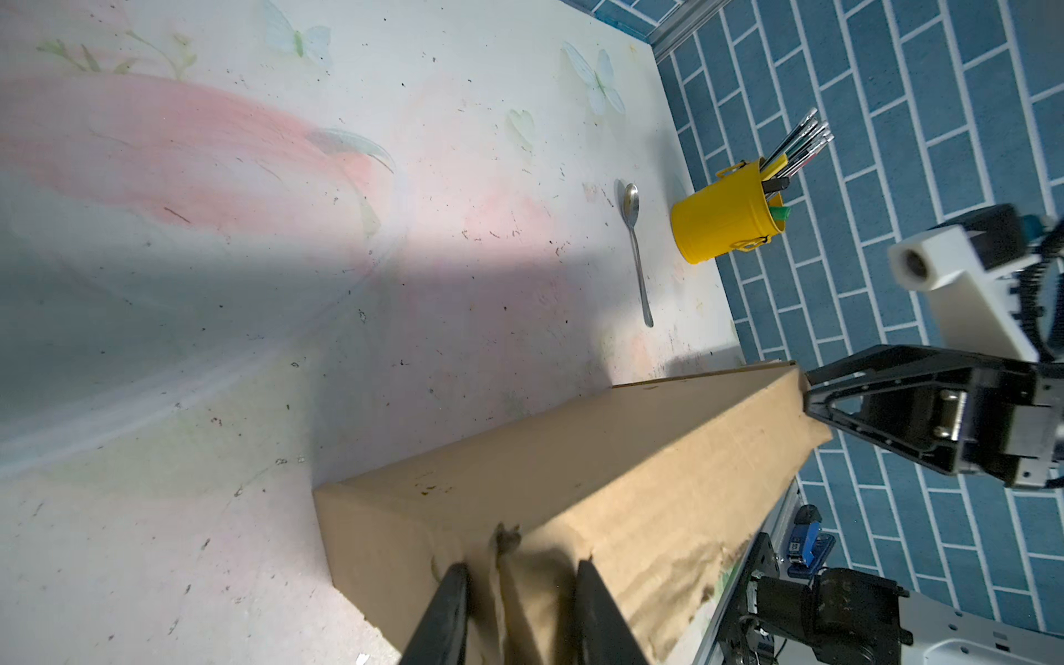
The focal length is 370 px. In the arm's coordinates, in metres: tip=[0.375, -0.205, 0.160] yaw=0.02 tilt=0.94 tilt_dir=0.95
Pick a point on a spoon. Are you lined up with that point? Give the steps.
Spoon: pixel (636, 254)
Where the gripper would land if lowered straight down: (514, 580)
Offset right in the image ≈ 0.322 m
Offset up in the image ≈ 0.264 m
Image right, in the arm's axes = (cos(yaw), sin(yaw)) = (cos(0.02), sin(0.02)) = (1.000, 0.020)
Image up, in the arm's axes = (-sin(yaw), cos(yaw)) = (-0.020, 1.000)
Move = offset right × image right + offset up × image up = 0.322 × (1.000, 0.020) + 0.264 × (-0.020, 1.000) = (0.317, 0.270) m
Target = tip + move = (0.375, -0.205) + (0.317, 0.270) = (0.692, 0.065) m
Distance to move = √(0.317² + 0.270²) = 0.416 m
Lined up (within 0.02 m)? 0.416 ≥ 0.02, so no
